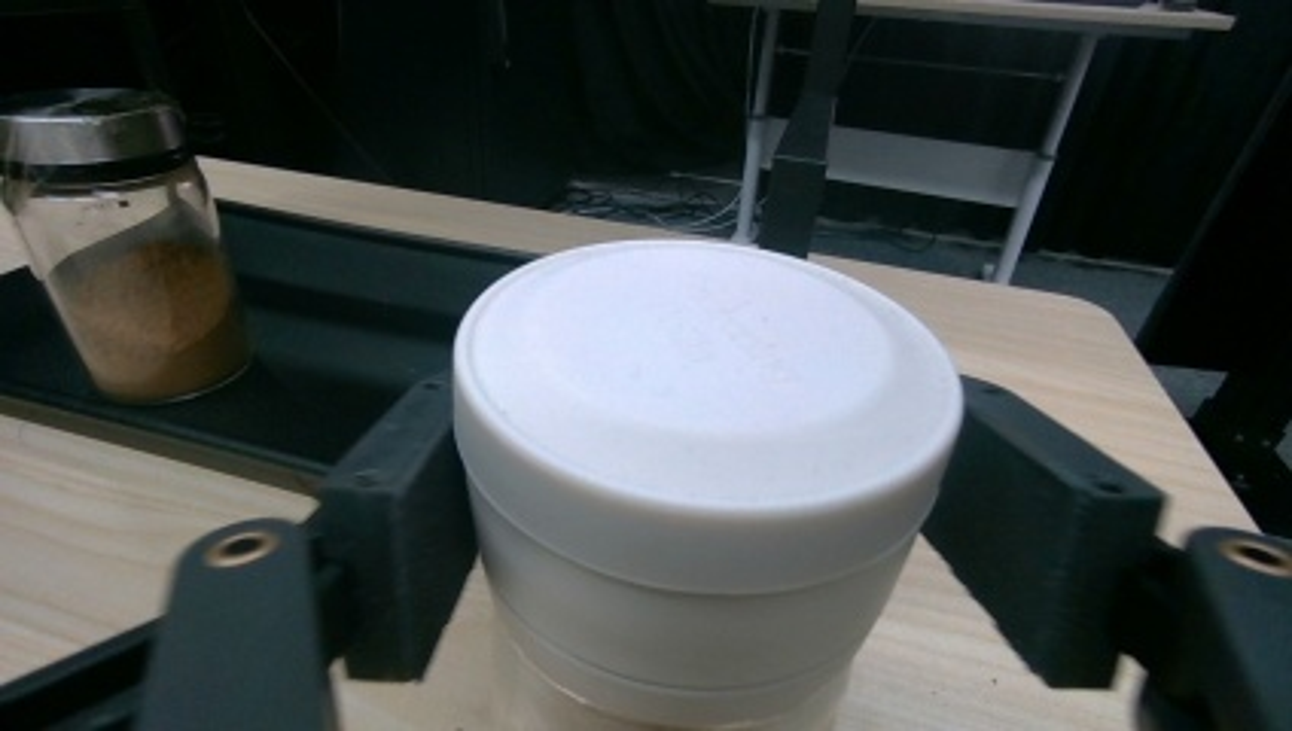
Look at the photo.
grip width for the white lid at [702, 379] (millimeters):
55
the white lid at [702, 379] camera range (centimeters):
7.4
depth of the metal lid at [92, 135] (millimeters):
223
